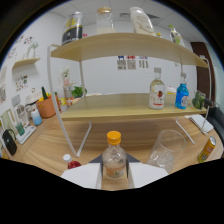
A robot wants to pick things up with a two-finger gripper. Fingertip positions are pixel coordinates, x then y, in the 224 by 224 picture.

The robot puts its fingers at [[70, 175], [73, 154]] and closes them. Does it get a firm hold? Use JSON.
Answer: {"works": true}

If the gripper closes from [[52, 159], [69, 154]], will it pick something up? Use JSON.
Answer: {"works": false, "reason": "misses"}

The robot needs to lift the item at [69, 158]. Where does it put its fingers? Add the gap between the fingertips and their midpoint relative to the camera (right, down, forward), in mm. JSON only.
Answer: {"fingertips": [[65, 168], [78, 160]], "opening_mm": 41, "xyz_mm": [-93, 122, 161]}

